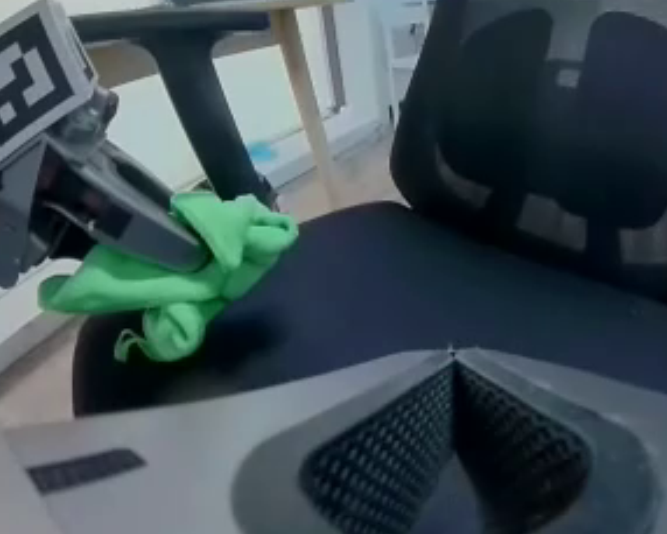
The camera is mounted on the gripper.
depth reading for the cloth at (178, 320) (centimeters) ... 24.2
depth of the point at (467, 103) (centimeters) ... 39.9
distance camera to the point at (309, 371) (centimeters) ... 29.3
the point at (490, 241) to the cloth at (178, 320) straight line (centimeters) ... 40.9
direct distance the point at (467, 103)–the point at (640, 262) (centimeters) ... 29.7
